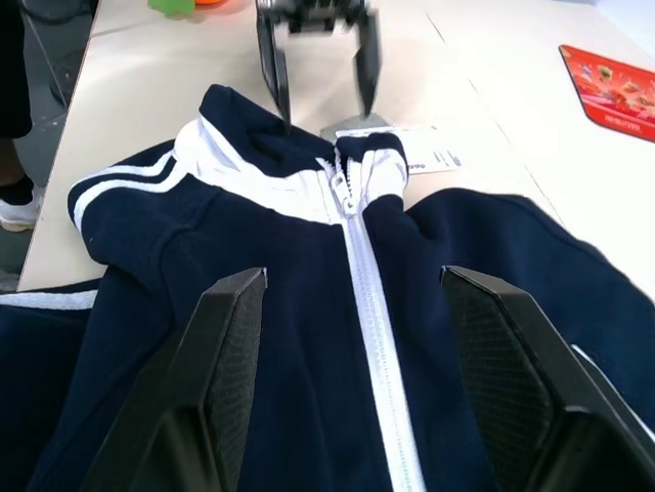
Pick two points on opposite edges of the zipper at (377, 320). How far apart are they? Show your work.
Real span ≈ 1.5 cm
Edge pixels: (360, 324), (389, 318)
Span in pixels = √((389 - 360)² + (324 - 318)²) = 30 px
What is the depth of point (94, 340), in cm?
16.5
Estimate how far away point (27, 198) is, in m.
0.992
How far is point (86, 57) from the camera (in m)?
0.340
